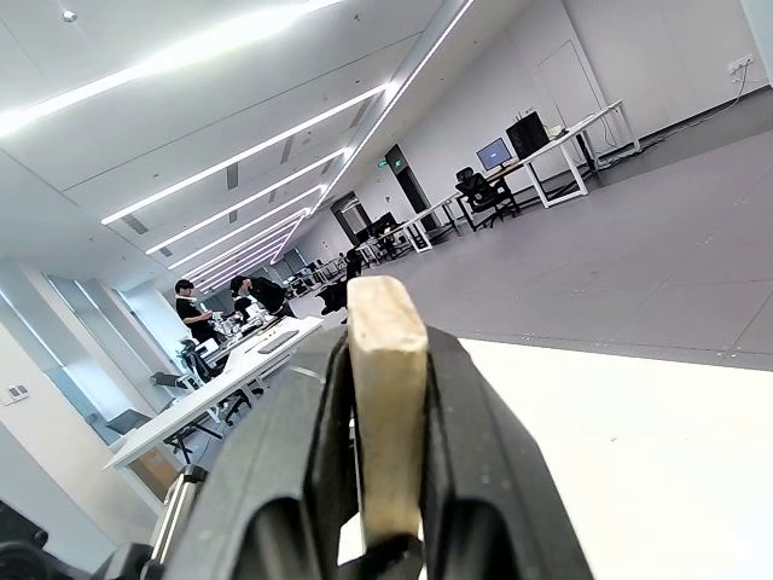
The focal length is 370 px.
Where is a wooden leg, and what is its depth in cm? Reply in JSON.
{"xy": [387, 363], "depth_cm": 6.8}
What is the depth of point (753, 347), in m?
1.183
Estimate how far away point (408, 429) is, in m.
0.073
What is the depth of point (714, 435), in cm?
32.3
